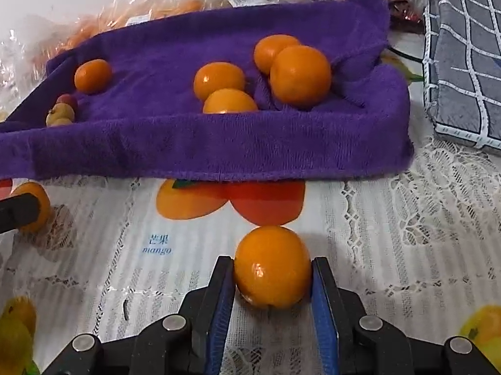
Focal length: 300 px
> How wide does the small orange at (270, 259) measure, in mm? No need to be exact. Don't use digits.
twenty-eight millimetres
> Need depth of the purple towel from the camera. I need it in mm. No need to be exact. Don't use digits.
one hundred fifty-four millimetres
